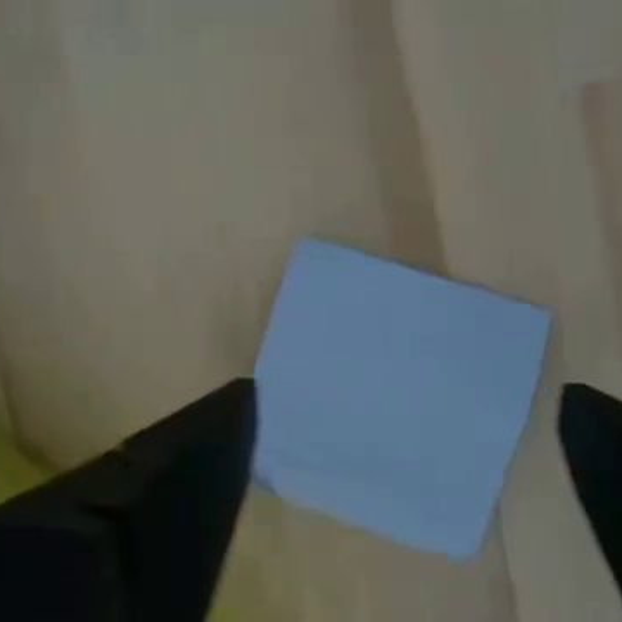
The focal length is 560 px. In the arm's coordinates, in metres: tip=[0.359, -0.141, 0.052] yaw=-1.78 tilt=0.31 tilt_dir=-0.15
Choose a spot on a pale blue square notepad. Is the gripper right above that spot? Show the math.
Pale blue square notepad: pixel (382, 336)
Where the gripper would land: (408, 378)
Error right in the picture ≈ -0.008 m
Error up in the picture ≈ 0.012 m
Picture right, in the arm's axes = (cos(yaw), sin(yaw)) = (cos(-1.78), sin(-1.78)) = (-0.208, -0.978)
Picture up, in the arm's axes = (-sin(yaw), cos(yaw)) = (0.978, -0.208)
Move = error right * picture right + error up * picture up = -0.008 * (-0.208, -0.978) + 0.012 * (0.978, -0.208) = (0.013, 0.005) m
Target = tip + move = (0.359, -0.141) + (0.013, 0.005) = (0.372, -0.136) m
Length of the move = sqrt(0.013^2 + 0.005^2) = 0.014 m
Lined up (within 0.02 m)? 0.014 < 0.02, so yes
